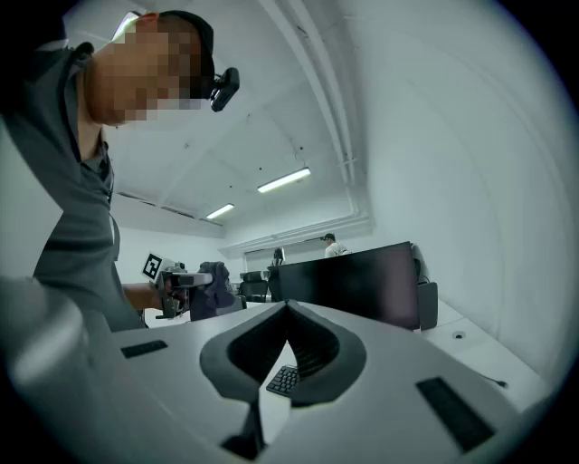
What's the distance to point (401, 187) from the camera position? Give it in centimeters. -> Point (401, 187) lies at roughly 113.1 centimeters from the camera.
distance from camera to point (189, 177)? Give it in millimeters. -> Along the camera's viewing axis, point (189, 177) is 2603 millimeters out.
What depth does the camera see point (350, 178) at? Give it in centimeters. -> Point (350, 178) lies at roughly 283.8 centimeters from the camera.
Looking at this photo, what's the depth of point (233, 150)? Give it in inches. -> The distance between the lens and point (233, 150) is 89.5 inches.
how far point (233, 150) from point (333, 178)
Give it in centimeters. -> The direct distance between point (233, 150) and point (333, 178) works out to 245.8 centimeters.
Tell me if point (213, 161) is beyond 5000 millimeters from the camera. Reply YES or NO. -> NO.
